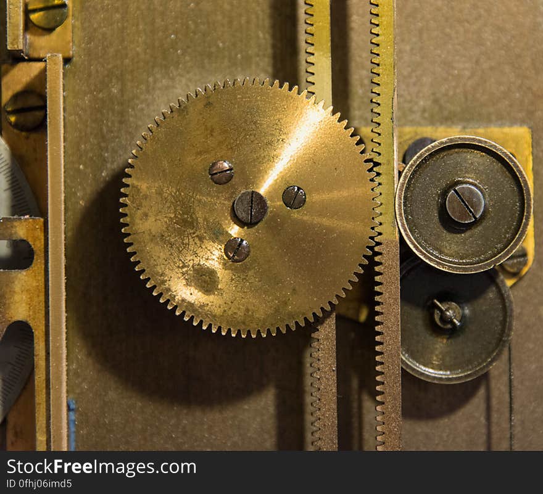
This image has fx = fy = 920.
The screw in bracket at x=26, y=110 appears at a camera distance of 0.163 m.
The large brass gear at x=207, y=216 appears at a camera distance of 0.151 m.
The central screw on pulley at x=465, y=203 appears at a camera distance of 0.157 m.
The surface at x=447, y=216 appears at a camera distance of 0.159 m.
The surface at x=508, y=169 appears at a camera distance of 0.159 m.
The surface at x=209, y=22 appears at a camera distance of 0.166 m.
